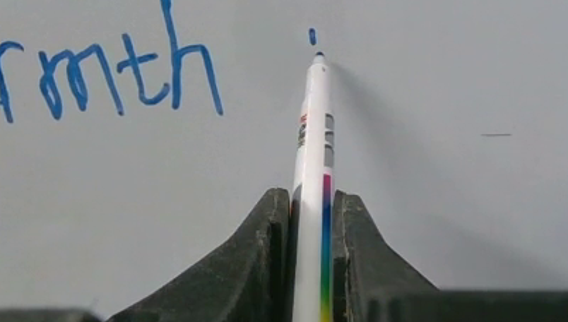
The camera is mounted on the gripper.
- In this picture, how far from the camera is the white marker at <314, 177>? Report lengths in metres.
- 0.149 m.
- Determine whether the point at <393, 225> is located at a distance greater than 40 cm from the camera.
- No.
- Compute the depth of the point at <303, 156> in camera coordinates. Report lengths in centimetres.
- 15.8 cm.
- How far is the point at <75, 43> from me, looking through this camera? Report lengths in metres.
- 0.220 m.
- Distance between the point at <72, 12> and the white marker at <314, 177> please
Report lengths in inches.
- 4.6 in.
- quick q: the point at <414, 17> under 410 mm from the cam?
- Yes.
